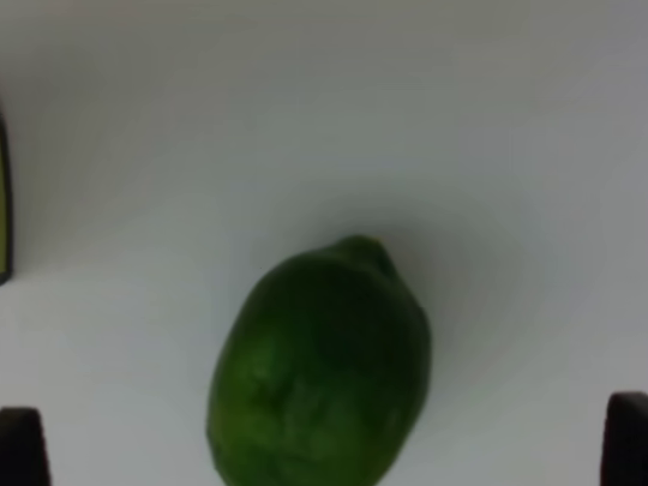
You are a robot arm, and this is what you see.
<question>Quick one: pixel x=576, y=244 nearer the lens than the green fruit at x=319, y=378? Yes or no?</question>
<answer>No</answer>
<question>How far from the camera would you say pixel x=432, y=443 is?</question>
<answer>Approximately 0.251 m</answer>
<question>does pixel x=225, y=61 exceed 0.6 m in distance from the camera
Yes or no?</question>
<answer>No</answer>
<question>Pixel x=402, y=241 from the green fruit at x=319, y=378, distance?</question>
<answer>Approximately 0.071 m</answer>
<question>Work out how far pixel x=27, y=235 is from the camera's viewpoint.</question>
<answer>Approximately 0.265 m</answer>
